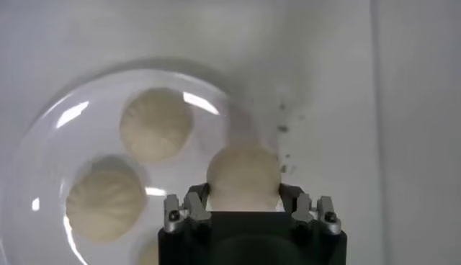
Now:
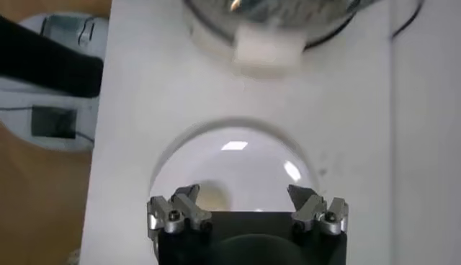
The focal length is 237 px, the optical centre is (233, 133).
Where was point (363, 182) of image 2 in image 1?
[341, 134]
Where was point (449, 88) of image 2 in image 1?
out of view
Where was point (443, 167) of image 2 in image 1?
[444, 104]
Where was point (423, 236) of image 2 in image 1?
[422, 197]
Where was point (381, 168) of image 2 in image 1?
[364, 113]
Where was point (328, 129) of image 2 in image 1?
[287, 62]
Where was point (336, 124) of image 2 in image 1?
[298, 56]
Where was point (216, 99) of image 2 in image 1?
[112, 29]
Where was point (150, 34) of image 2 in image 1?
out of view
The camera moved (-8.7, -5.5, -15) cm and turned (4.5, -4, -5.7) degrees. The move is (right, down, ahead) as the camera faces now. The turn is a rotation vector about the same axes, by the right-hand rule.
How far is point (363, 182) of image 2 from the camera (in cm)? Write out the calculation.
Same point in image 1: (341, 134)
Lens distortion: small
With the camera's turn undone = (341, 134) rotated by (-4.5, 4, 5.7) degrees = (361, 165)
Shift in y = 165 - 182 = -17 px
Pixels from centre = 165 - 133 = 32 px
Depth = (focal length × move down - pixels from centre × move ahead) / shift = (237 × (-5.5) - 32 × (-15)) / (-17) = (-1303.5 - (-480)) / (-17) = -823.5 / (-17) = 48.4 cm
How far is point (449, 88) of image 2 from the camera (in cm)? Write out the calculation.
Same point in image 1: out of view, so can't triangulate
Depth ≈ 51.2 cm
